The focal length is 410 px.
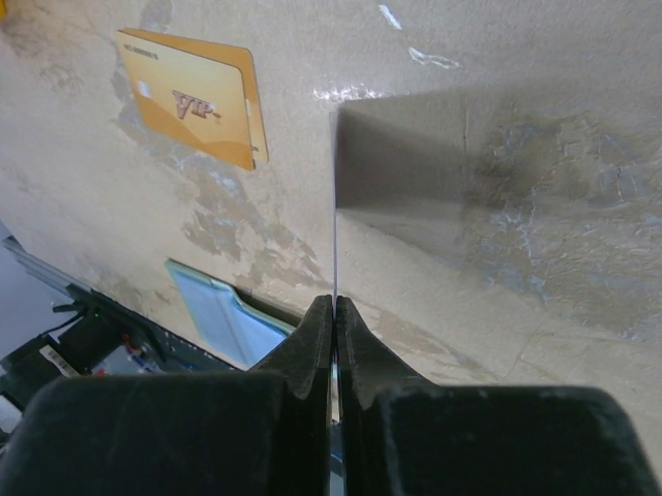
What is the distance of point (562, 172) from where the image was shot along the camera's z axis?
130mm

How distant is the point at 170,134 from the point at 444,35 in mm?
170

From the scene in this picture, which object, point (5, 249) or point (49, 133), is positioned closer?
point (49, 133)

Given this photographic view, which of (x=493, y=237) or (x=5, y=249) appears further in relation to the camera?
(x=5, y=249)

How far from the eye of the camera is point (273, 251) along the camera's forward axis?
0.251 meters

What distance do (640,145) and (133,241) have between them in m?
0.372

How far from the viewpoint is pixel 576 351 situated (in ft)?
0.561

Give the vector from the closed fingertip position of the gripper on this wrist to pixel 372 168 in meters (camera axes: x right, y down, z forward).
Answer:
(0.016, -0.054, 0.021)

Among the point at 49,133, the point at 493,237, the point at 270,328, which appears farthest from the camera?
the point at 49,133

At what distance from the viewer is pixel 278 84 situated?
170 millimetres

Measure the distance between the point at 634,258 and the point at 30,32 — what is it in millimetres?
341

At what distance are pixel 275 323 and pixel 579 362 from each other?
180 millimetres

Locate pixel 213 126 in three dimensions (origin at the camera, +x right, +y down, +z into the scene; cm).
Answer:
(-6.5, -6.6, 20.8)

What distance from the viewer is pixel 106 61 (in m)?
0.225

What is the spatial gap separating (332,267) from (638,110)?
0.502 ft

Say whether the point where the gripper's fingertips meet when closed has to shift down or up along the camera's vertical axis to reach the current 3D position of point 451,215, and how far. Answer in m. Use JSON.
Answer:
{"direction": "up", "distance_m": 0.034}

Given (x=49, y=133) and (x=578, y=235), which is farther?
(x=49, y=133)

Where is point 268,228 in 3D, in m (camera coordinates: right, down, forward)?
(-0.041, -0.015, 0.239)

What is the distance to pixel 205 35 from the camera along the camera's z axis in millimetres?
175

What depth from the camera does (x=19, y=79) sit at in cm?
29.7

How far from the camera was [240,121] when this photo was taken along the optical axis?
195 millimetres

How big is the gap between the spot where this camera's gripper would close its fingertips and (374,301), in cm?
8.0

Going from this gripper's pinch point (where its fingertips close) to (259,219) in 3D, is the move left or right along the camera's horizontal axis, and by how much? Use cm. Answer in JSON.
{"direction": "left", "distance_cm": 4.5}

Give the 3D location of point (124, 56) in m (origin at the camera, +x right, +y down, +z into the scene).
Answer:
(-0.114, -0.105, 0.213)

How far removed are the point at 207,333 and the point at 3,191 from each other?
1.189 ft

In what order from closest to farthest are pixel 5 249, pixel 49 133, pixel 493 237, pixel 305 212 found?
1. pixel 493 237
2. pixel 305 212
3. pixel 49 133
4. pixel 5 249

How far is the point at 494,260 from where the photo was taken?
16.5 centimetres
